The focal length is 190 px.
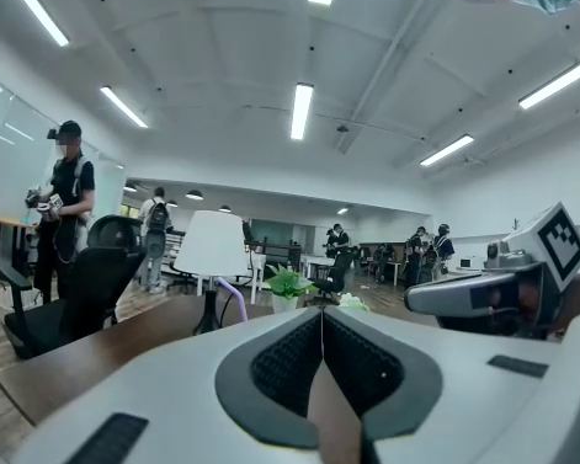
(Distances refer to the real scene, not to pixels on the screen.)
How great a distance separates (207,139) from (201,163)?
605 millimetres

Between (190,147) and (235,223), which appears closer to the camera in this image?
(235,223)

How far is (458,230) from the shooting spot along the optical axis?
334.5cm

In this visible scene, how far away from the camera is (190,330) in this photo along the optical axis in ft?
1.789

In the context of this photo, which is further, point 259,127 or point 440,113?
point 259,127

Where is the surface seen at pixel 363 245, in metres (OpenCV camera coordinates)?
(2.241, 0.439, 5.390)

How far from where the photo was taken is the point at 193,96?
3.152m

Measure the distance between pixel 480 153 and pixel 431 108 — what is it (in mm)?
1712

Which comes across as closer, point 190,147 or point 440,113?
point 440,113

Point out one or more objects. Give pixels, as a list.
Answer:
- straw (241, 305)

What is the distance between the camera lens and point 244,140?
405.0cm

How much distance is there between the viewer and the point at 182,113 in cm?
364.3

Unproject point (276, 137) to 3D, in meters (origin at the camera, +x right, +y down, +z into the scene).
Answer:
(-0.363, -2.227, 4.085)

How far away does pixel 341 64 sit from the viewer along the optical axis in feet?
6.661

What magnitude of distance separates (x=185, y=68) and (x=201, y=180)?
7.488 ft

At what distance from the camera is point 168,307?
2.255 feet

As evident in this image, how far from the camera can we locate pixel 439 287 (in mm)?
138

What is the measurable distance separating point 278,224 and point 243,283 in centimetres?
207.0
